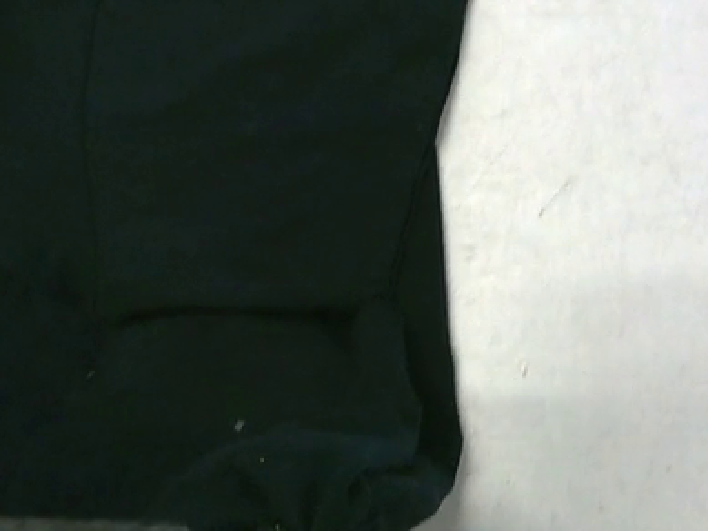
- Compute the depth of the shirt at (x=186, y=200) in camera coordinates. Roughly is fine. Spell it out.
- three hundred eleven millimetres
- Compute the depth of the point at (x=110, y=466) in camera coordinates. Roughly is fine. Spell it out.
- two hundred seventy-five millimetres
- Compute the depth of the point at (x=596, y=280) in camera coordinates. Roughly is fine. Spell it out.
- two hundred seventy-five millimetres
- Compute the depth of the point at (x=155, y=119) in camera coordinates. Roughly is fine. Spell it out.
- three hundred twenty-nine millimetres
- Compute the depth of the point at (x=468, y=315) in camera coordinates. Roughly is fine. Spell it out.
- two hundred seventy-nine millimetres
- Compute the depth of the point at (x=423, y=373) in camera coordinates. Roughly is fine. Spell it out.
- two hundred seventy-four millimetres
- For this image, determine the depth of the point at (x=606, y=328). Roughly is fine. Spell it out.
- two hundred sixty-nine millimetres
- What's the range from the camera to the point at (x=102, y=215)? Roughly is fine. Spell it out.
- three hundred fourteen millimetres
